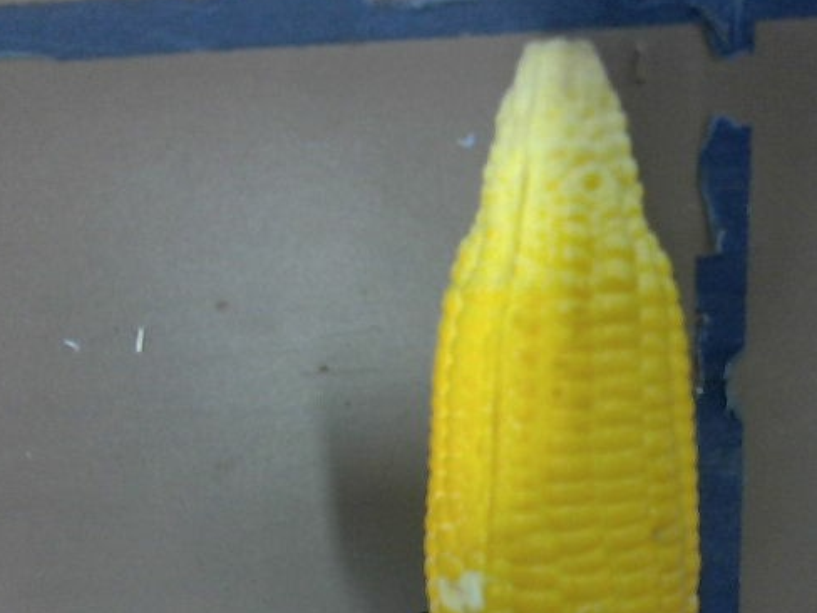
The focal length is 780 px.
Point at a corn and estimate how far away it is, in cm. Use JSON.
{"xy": [563, 550], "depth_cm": 11.3}
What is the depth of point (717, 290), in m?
0.151
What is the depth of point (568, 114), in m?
0.111
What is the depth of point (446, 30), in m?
0.139
